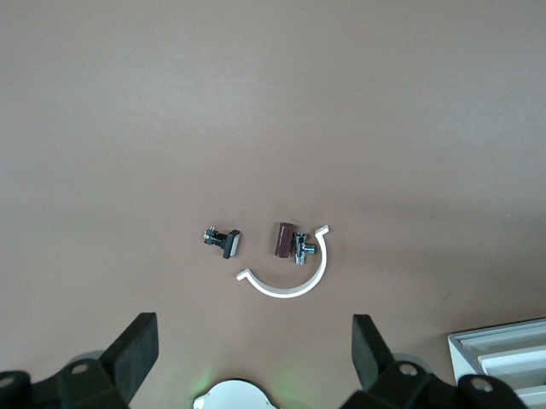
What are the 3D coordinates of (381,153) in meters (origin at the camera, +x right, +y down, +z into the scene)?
(0.189, -0.097, 0.588)

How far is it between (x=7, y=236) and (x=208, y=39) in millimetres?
568

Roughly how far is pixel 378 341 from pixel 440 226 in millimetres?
548

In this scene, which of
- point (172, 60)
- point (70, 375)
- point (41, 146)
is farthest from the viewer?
point (41, 146)

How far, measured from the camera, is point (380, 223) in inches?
24.08

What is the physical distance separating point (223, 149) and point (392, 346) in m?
0.509

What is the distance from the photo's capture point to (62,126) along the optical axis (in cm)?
62.0

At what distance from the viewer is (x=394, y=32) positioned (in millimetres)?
547

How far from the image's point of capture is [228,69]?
1.897ft

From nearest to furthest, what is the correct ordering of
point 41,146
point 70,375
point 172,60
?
point 70,375 → point 172,60 → point 41,146

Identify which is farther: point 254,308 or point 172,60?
point 254,308

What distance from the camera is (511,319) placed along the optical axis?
630 millimetres

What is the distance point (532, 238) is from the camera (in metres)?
0.597

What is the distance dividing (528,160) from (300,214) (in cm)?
40.8

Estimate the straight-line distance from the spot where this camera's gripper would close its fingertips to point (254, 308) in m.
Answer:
0.519

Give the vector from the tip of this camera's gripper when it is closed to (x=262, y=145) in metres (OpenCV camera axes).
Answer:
(-0.014, -0.176, 0.435)

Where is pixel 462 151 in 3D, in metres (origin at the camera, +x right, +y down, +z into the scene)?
(0.329, -0.100, 0.577)

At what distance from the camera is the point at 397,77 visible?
0.561 metres

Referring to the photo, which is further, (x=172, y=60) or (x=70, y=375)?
(x=172, y=60)

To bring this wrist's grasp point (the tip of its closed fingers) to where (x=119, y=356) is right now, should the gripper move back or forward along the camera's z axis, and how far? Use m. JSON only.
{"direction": "back", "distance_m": 0.050}

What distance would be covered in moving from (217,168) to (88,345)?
0.488 metres

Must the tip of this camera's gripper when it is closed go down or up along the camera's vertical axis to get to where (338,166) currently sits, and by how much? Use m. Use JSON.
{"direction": "up", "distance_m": 0.137}

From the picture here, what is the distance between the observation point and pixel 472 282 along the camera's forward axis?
2.039 ft

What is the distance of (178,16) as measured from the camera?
567mm

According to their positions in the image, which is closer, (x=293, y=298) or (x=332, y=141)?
(x=332, y=141)

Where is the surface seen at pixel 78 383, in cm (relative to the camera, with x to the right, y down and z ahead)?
(-5.8, 5.2, 9.7)

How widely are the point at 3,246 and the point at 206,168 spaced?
46.4 cm
